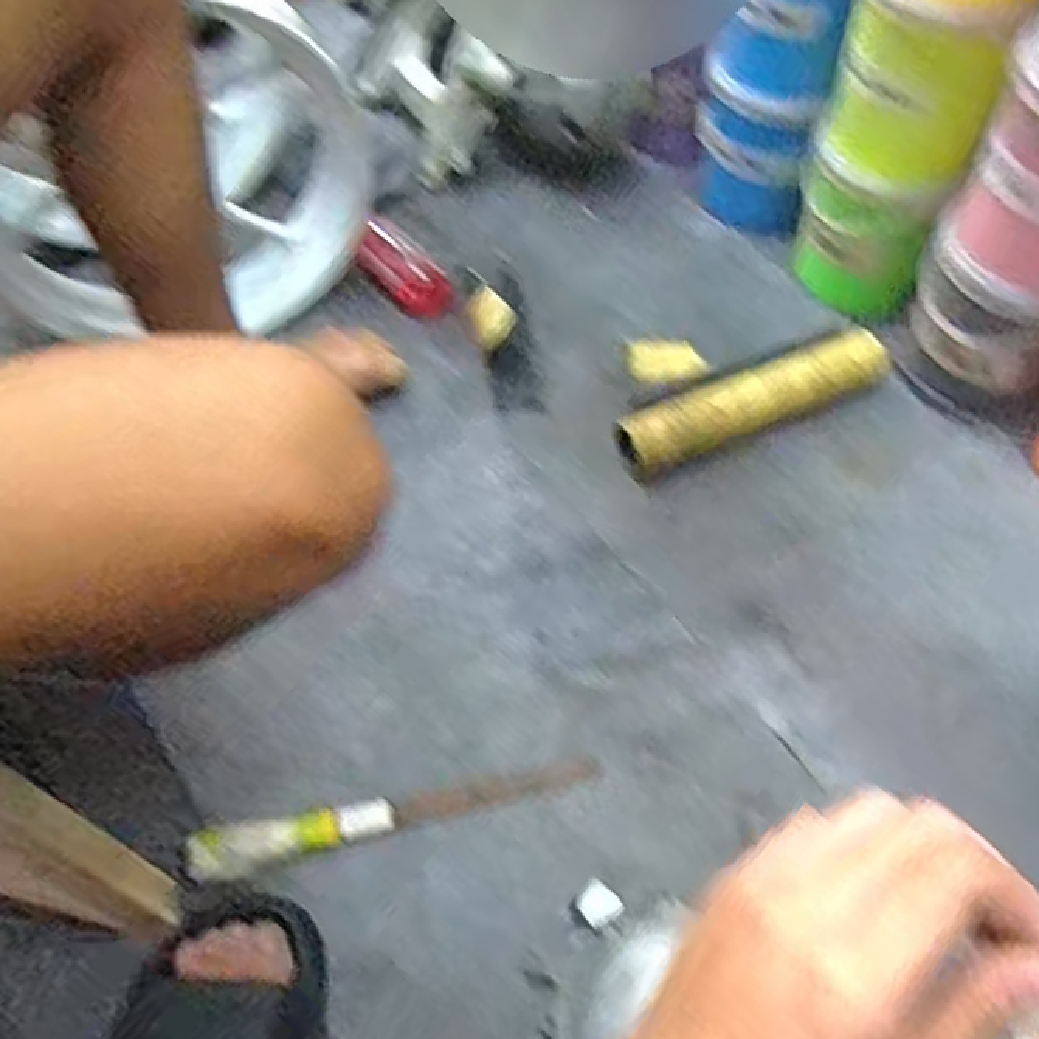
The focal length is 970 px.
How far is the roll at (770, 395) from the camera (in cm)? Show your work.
Edges: (619, 452), (882, 343)
Actual size parallel to the image plane ≈ 27.4 cm
Size in pixels = √((882 − 619)² + (452 − 343)²) = 285 px
Distance = focal length × actual size ÷ size in pixels = 970 × 27.4 ÷ 285 = 93.3 cm
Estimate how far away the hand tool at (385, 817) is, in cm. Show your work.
Edges: (182, 851), (591, 778)
Actual size parallel to the image plane ≈ 30.5 cm
Size in pixels = √((591 − 182)² + (851 − 778)²) = 415 px
Distance = focal length × actual size ÷ size in pixels = 970 × 30.5 ÷ 415 = 71.3 cm
